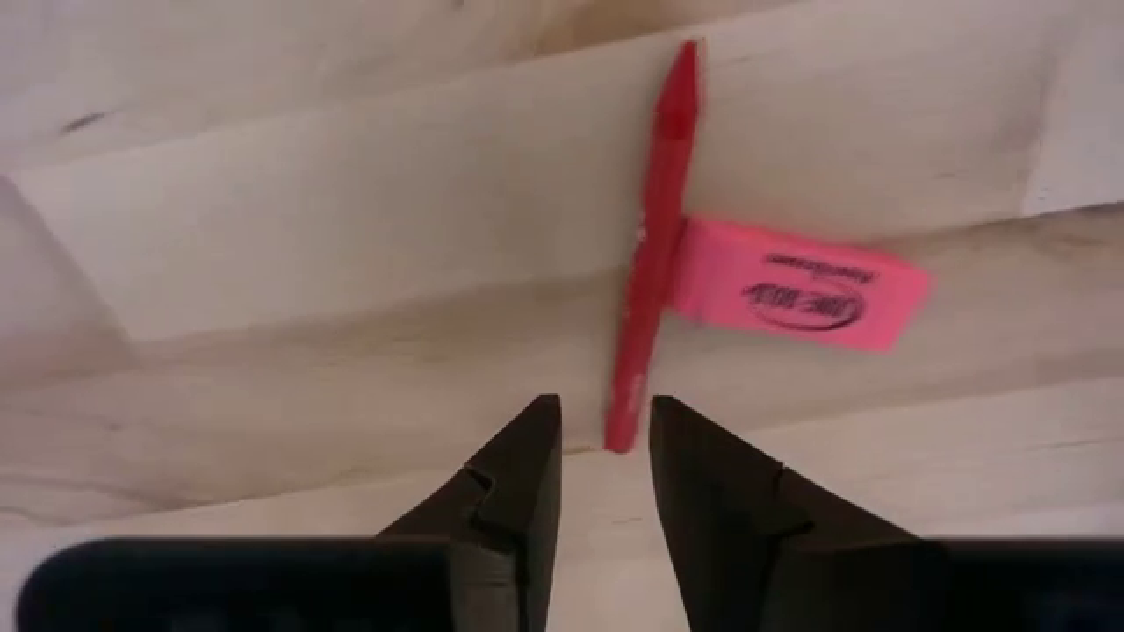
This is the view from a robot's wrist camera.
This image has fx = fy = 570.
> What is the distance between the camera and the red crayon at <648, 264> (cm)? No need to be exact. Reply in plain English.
The z-distance from the camera to the red crayon at <648, 264> is 11 cm.
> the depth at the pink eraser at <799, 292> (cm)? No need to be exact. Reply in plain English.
Looking through the camera, the pink eraser at <799, 292> is about 11 cm away.
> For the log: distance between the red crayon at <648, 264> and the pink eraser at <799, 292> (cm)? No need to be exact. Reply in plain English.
distance from the red crayon at <648, 264> to the pink eraser at <799, 292> is roughly 3 cm
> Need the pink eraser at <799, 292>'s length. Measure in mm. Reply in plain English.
The maximum extent of the pink eraser at <799, 292> is roughly 50 mm.
